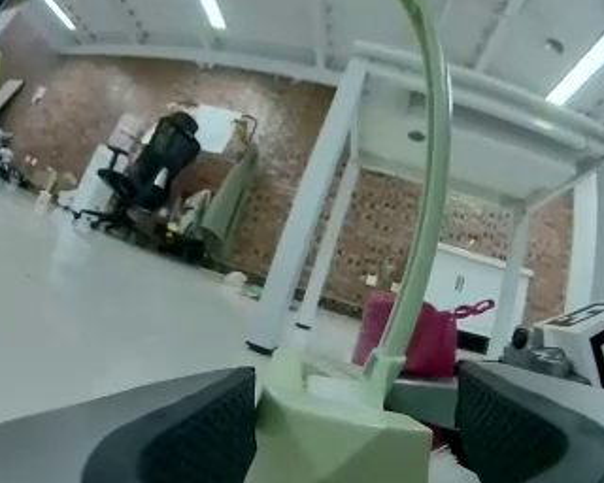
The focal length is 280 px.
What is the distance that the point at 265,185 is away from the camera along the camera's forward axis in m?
3.015

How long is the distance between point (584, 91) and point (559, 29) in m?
0.919

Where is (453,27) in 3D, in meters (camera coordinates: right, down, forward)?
(1.438, -2.172, 2.152)

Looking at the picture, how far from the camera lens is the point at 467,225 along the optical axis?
264.2 centimetres

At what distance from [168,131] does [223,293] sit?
5.313 feet

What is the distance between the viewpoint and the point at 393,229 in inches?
108.40

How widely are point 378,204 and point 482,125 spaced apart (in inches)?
88.09

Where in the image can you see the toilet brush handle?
[435, 148]

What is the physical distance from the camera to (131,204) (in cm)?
227.1

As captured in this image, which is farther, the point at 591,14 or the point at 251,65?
the point at 251,65

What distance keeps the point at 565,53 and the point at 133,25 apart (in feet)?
19.349

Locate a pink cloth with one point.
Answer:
(416, 334)

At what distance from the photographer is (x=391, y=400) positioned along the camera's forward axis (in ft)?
0.548

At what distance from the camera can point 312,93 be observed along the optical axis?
126.51 inches

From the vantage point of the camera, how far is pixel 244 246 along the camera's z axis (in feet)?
9.545

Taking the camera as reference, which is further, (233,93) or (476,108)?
(233,93)

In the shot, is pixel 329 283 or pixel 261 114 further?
pixel 261 114

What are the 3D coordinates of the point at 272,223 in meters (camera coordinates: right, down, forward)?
(-0.299, -0.180, 2.918)

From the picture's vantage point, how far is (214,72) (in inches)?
137.27
